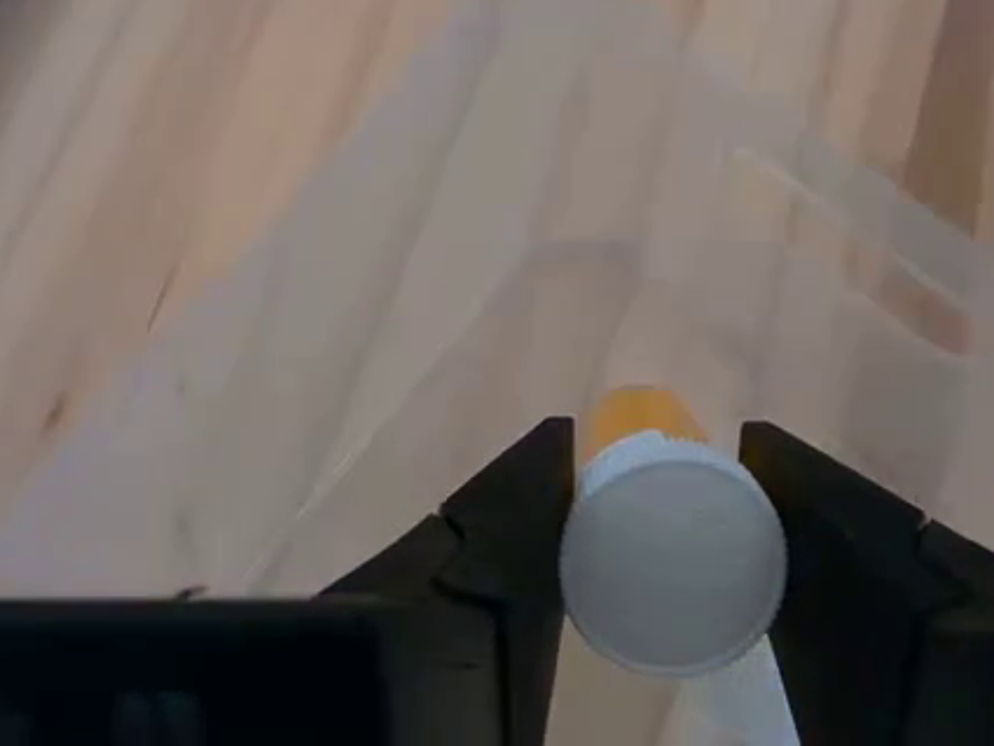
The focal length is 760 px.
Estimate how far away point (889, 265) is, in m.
0.19
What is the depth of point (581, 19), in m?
0.20
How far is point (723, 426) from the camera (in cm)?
17.8
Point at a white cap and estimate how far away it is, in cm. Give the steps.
Position in the image: (672, 548)
Opposite edges: (642, 669), (707, 447)
Apparent size = sqrt((707 - 642)^2 + (669 - 447)^2) = 231 px
Actual size ≈ 2.6 cm
Depth = focal length * actual size / apparent size = 760 * 2.6 / 231 = 8.6 cm
